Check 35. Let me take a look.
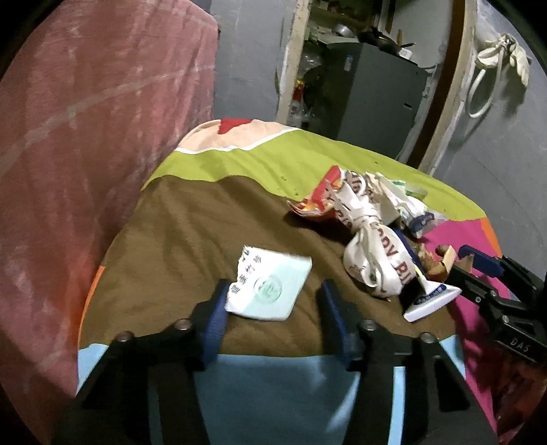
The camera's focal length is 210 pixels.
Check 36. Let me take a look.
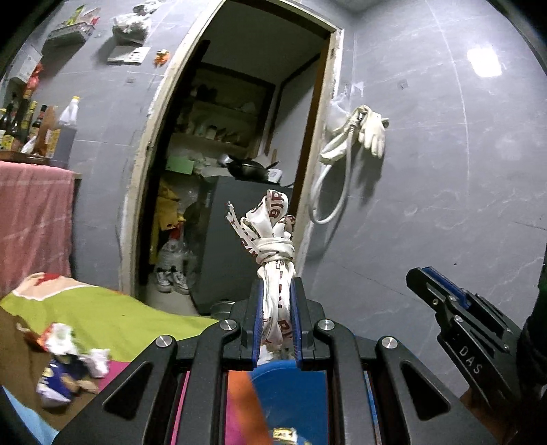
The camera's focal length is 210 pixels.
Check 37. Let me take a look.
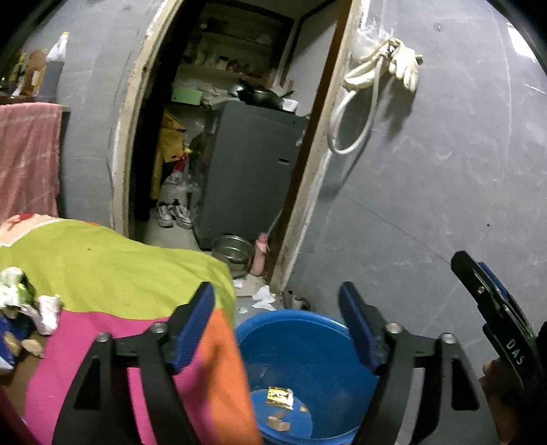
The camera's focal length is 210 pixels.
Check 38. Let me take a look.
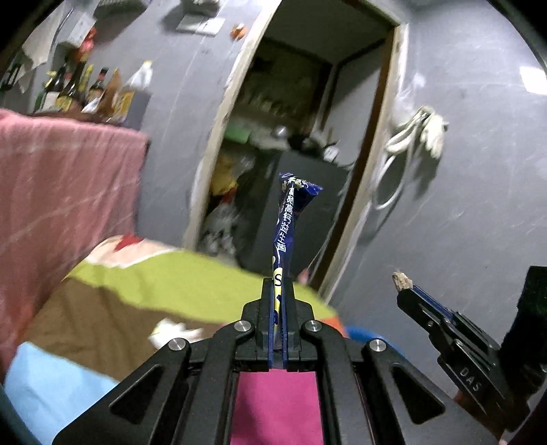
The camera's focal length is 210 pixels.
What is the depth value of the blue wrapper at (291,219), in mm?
134
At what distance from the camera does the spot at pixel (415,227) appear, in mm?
746
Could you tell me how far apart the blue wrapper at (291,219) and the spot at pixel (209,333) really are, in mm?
220
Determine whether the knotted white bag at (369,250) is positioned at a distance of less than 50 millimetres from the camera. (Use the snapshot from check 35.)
Nope
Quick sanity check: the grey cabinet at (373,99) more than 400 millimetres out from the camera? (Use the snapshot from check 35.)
Yep
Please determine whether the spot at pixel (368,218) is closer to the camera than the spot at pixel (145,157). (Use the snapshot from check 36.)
Nope
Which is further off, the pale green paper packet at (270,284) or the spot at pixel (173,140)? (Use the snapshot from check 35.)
spot at pixel (173,140)
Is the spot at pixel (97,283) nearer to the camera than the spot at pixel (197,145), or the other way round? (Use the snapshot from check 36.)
spot at pixel (97,283)
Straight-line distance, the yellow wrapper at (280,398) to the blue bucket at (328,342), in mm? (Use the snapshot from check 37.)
206
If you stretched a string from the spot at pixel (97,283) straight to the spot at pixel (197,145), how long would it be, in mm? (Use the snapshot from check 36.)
1582
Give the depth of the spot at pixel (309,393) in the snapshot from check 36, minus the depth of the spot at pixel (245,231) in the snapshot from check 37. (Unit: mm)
-826
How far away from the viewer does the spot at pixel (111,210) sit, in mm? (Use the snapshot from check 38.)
409
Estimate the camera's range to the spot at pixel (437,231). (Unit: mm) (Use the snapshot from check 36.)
487
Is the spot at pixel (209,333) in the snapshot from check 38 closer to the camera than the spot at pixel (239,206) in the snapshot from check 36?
Yep
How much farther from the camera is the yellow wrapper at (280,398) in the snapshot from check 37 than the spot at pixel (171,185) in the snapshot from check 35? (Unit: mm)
232
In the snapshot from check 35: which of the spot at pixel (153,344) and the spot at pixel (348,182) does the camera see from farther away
spot at pixel (348,182)
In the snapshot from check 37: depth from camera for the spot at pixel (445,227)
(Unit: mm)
424
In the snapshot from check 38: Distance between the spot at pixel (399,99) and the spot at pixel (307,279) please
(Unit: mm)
1107
